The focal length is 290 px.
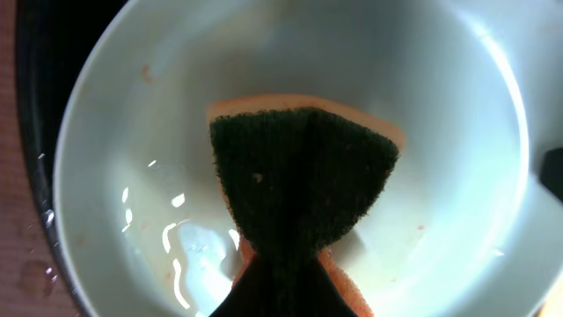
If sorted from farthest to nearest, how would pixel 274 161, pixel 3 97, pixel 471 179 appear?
1. pixel 471 179
2. pixel 3 97
3. pixel 274 161

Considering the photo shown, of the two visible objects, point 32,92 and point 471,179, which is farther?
point 471,179

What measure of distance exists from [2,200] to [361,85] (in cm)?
14.1

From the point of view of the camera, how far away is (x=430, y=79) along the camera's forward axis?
10.6 centimetres

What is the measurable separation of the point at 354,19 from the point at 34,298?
16.8 centimetres

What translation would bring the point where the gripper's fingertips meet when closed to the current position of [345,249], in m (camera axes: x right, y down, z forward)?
(0.028, 0.006, 0.029)

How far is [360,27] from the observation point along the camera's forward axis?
9.9 cm

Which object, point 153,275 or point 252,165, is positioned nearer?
point 252,165

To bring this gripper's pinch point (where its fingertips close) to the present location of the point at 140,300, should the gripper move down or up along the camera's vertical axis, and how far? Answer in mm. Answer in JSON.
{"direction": "down", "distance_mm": 22}

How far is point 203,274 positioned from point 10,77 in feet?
0.32

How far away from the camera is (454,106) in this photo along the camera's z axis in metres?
0.11

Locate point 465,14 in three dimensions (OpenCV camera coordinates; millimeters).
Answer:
(63, -50, 97)

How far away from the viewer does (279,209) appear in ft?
0.25

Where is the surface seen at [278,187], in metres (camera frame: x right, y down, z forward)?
(-0.001, 0.008, 0.077)

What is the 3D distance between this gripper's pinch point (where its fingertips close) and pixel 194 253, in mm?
39

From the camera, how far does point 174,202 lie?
0.353ft

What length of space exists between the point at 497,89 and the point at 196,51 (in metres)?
0.11

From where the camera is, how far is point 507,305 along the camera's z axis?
12.7 centimetres

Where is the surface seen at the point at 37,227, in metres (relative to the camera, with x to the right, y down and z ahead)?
(-0.096, 0.027, 0.110)

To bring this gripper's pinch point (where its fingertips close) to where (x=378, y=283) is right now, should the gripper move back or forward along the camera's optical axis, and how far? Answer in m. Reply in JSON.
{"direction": "forward", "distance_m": 0.035}

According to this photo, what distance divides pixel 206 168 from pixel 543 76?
127 millimetres

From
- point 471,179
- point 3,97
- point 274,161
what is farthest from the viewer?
point 471,179

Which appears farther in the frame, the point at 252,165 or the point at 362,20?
the point at 362,20

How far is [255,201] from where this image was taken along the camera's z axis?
0.256 feet

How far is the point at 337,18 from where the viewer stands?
98mm

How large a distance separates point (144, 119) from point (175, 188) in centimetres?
2.7

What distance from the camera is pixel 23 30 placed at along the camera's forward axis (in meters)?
0.09
